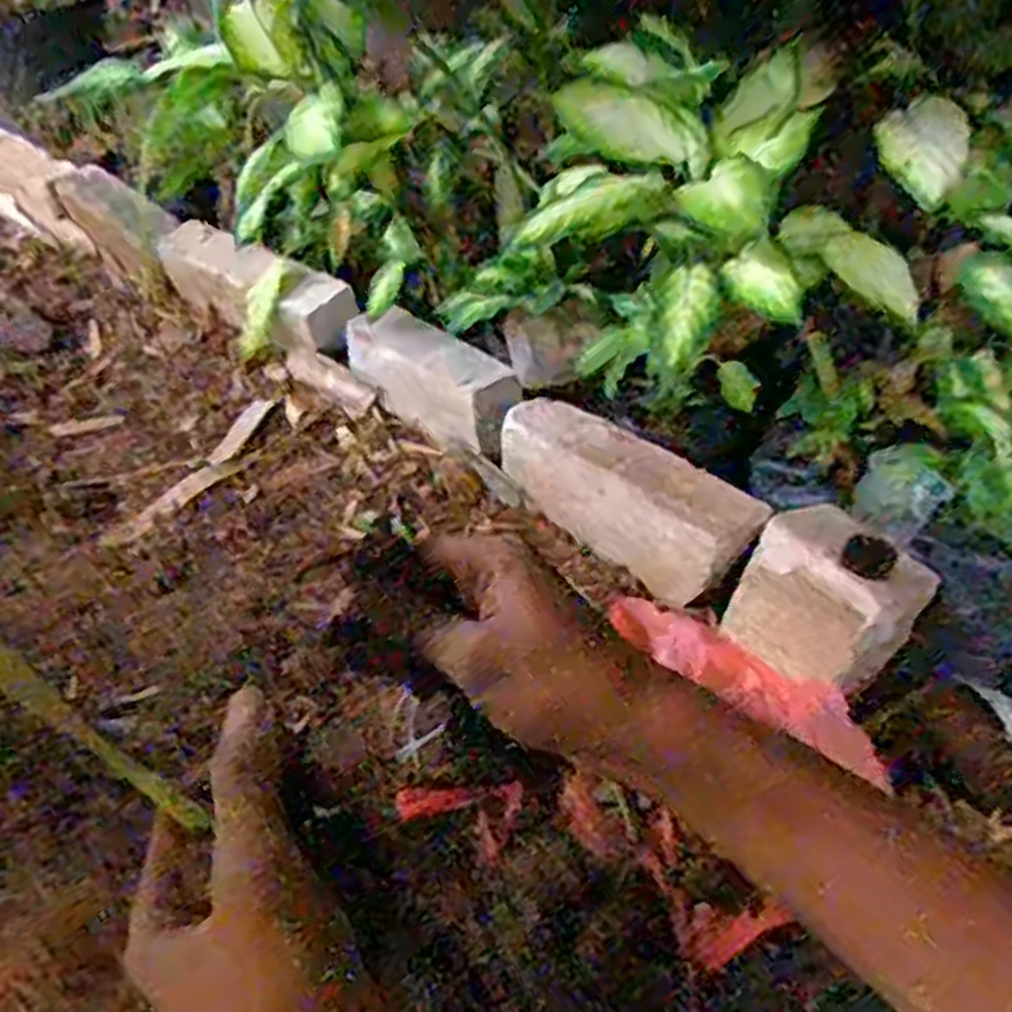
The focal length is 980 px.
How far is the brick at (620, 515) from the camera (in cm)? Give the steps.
Edge pixels: (500, 431), (736, 563)
Actual size ~ 28.8 cm
Apparent size = sqrt((736 - 500)**2 + (563 - 431)**2) = 270 px
Distance = focal length * actual size / apparent size = 980 * 28.8 / 270 = 104.5 cm
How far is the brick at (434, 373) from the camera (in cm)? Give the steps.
Edge pixels: (345, 334), (503, 419)
Actual size ~ 22.1 cm
Apparent size = sqrt((503 - 345)**2 + (419 - 334)**2) = 179 px
Distance = focal length * actual size / apparent size = 980 * 22.1 / 179 = 121.0 cm
